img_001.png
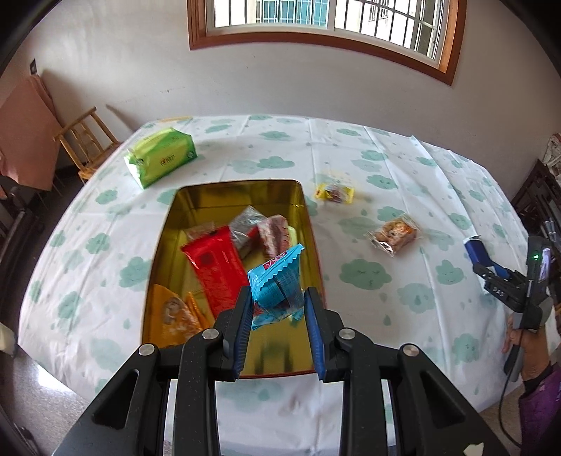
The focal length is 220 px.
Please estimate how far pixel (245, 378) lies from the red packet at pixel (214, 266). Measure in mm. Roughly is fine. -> 121 mm
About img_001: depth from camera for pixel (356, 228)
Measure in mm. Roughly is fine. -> 304 mm
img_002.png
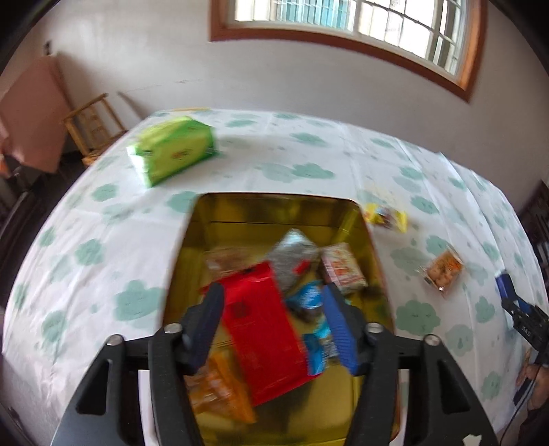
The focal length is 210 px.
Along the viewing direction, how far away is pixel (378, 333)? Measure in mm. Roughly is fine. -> 69 mm
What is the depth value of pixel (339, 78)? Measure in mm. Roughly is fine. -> 844 mm
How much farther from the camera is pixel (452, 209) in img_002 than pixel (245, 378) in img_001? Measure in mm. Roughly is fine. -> 160 mm
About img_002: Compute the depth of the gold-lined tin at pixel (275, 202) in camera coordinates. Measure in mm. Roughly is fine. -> 216 mm
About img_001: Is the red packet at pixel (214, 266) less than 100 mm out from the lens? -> Nope
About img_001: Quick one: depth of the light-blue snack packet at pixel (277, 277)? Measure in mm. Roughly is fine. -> 111 mm
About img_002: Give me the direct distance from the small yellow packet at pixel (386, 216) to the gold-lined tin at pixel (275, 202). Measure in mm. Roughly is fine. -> 149 mm
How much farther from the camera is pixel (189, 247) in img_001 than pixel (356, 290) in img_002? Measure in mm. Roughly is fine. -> 45 mm
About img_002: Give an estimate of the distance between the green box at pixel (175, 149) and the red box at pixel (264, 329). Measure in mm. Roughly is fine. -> 277 mm
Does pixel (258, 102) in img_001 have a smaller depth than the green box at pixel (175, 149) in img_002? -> Nope
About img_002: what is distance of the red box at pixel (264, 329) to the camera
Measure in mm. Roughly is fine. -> 150 mm
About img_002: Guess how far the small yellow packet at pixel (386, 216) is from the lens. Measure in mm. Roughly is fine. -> 248 mm
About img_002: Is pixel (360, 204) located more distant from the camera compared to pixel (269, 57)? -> Nope
